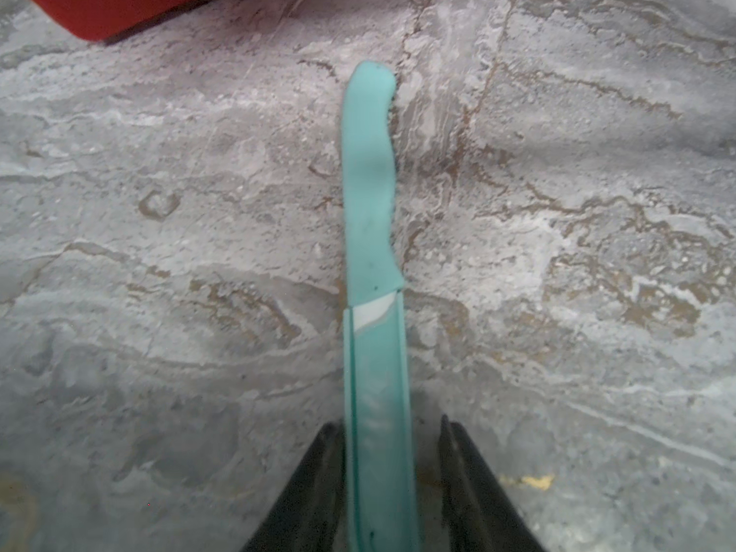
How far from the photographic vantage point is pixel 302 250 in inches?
4.47

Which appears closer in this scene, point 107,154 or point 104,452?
point 104,452

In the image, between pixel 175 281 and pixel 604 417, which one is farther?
pixel 175 281

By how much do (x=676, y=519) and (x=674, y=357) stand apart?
0.134 ft

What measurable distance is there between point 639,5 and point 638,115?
54mm

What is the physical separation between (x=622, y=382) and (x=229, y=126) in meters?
0.157

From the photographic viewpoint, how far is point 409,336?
0.341 feet

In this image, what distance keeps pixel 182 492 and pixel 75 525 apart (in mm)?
29

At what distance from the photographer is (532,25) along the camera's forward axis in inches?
5.02

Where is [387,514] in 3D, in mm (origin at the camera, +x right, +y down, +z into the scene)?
(6, 60, 93)

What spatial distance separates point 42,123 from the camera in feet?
0.442

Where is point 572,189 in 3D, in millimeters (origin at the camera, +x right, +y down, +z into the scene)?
(73, -29, 110)

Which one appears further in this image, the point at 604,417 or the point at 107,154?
the point at 107,154

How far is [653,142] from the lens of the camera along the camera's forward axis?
11.1 cm

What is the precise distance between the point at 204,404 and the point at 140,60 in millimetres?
131

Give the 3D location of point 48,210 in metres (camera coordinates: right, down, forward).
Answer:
(-0.113, -0.022, 0.125)

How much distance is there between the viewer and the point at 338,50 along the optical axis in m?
0.132

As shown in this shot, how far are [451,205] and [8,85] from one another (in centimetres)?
18.2

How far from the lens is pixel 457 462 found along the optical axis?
7.6 cm

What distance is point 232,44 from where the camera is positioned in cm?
13.7

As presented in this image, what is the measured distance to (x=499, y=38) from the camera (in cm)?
12.7
